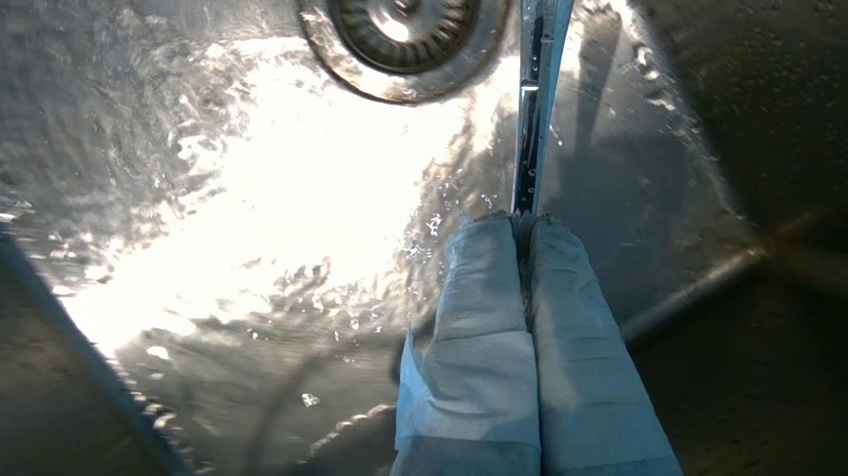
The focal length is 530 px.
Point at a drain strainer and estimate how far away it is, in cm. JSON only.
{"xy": [402, 23], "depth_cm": 30.2}
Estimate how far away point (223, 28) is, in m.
0.30
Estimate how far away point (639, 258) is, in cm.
31.4
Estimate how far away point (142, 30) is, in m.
0.29
